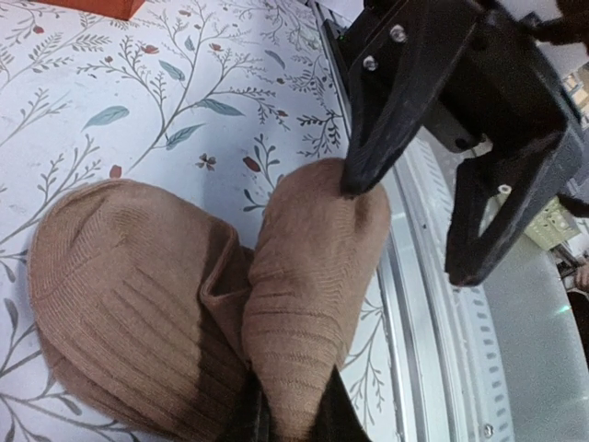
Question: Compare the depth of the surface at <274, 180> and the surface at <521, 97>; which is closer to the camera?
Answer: the surface at <521, 97>

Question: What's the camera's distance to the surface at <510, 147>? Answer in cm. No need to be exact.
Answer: approximately 12cm

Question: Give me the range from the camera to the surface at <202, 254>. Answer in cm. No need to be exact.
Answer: approximately 11cm

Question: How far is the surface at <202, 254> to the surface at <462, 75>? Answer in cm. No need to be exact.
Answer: approximately 13cm

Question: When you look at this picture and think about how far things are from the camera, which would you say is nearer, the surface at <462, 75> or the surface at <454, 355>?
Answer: the surface at <462, 75>

